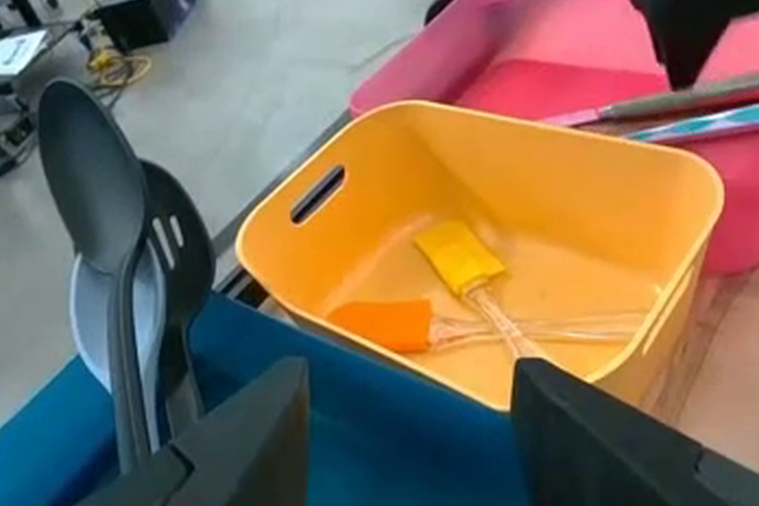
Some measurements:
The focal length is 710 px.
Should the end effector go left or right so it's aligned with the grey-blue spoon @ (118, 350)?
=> left
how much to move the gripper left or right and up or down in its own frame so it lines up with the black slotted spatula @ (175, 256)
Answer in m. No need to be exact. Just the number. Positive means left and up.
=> (0.10, -0.06)
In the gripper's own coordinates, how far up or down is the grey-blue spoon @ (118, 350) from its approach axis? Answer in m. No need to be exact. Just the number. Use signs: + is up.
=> -0.09
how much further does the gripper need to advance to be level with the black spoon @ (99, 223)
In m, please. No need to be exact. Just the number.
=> 0.23
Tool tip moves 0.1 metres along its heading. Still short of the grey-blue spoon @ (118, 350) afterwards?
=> yes
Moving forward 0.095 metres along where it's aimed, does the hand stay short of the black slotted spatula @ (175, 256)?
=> yes
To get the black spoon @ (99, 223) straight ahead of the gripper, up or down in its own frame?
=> down
